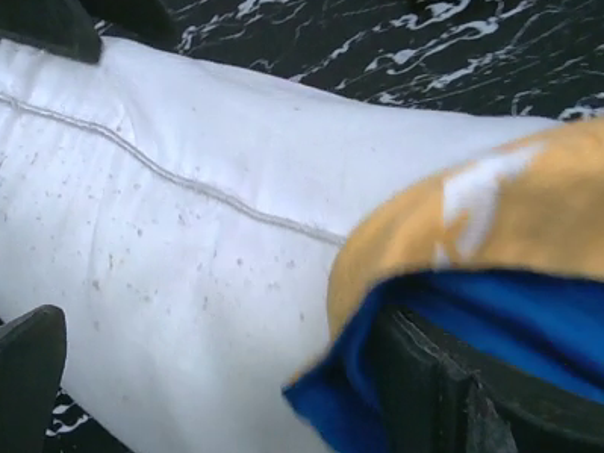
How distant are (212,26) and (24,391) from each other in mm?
594

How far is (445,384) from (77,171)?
0.181 metres

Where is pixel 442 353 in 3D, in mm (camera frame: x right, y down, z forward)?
(25, 23, 108)

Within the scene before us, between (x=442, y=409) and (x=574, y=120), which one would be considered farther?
(x=574, y=120)

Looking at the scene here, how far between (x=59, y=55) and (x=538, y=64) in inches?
16.12

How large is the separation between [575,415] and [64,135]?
0.724 ft

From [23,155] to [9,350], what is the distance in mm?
159

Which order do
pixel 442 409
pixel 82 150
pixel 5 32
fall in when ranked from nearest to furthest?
pixel 442 409 → pixel 82 150 → pixel 5 32

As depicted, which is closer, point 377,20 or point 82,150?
point 82,150

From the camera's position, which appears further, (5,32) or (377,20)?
(377,20)

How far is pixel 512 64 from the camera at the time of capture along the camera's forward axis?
0.536 metres

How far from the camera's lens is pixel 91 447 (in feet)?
1.553

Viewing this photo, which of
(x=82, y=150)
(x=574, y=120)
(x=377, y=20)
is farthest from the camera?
(x=377, y=20)

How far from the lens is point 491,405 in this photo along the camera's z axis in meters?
0.084

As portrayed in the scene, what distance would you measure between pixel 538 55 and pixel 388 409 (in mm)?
476

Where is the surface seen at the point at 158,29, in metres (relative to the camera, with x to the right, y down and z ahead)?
(-0.087, -0.119, 0.357)

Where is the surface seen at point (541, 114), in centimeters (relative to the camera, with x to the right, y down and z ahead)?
(19.5, -9.1, 50.7)

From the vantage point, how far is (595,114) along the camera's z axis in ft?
1.625

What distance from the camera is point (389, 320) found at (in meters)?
0.136

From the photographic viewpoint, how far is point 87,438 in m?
0.477

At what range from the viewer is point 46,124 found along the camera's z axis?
24.6 centimetres

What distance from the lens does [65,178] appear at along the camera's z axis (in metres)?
0.233

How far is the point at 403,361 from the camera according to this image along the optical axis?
123 millimetres
